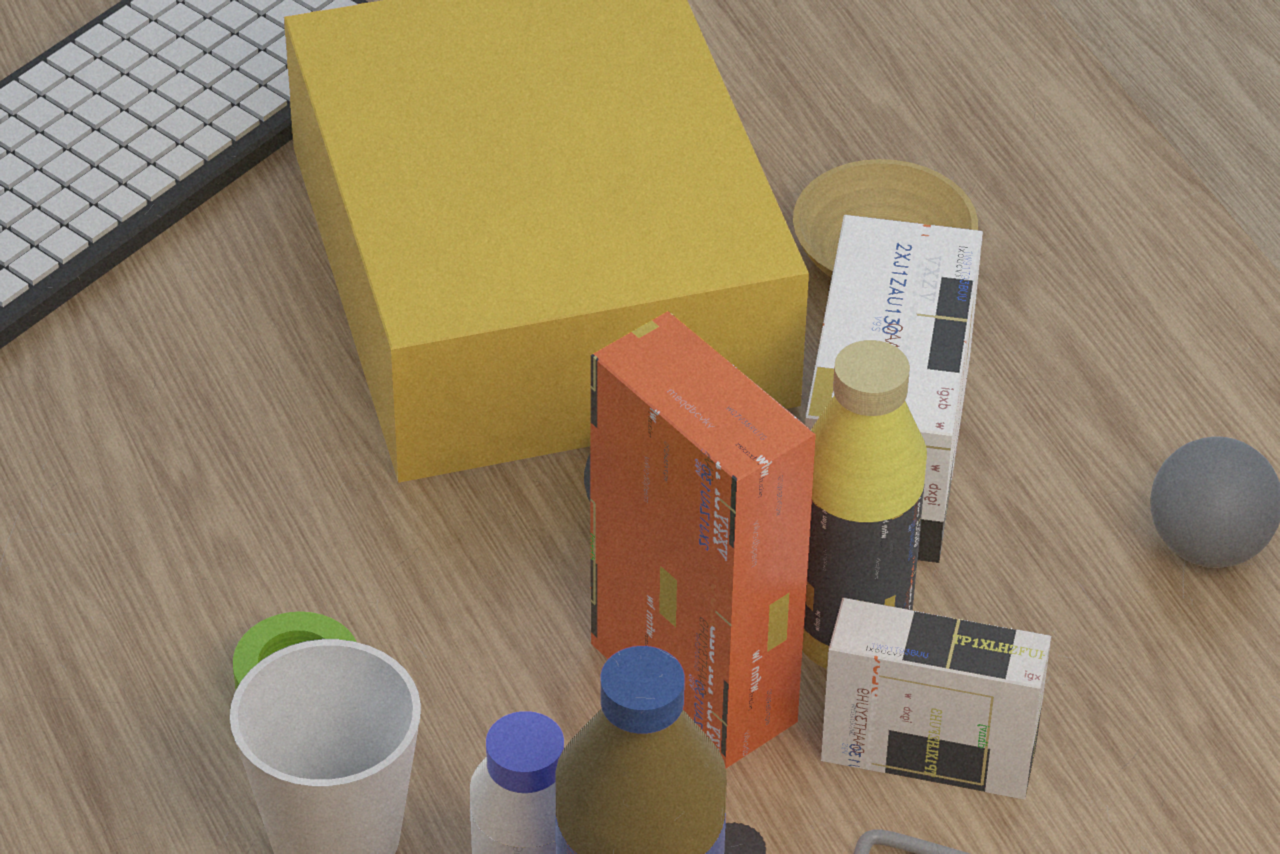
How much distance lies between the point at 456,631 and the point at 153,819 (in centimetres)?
15.8

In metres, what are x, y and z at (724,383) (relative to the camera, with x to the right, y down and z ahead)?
(0.033, -0.017, 1.429)

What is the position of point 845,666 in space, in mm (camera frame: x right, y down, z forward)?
(83, 96, 1475)

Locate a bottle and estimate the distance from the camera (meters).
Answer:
(641, 768), 1.318 meters

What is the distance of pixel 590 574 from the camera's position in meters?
1.593

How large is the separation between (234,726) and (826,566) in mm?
256

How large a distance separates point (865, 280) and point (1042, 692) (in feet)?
0.713

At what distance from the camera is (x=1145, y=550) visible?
5.269 ft

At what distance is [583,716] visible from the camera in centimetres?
153.7

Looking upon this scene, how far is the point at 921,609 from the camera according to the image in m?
1.581

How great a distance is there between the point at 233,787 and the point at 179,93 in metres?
0.421

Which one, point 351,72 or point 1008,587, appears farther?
point 351,72

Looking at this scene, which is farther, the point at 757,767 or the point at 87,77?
the point at 87,77

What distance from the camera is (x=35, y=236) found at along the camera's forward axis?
67.53 inches

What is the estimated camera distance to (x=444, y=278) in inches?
62.99

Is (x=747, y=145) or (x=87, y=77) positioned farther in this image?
(x=87, y=77)

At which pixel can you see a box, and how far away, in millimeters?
(531, 211), 1631 millimeters

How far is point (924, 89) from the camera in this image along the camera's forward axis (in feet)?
5.973

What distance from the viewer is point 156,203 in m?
1.736
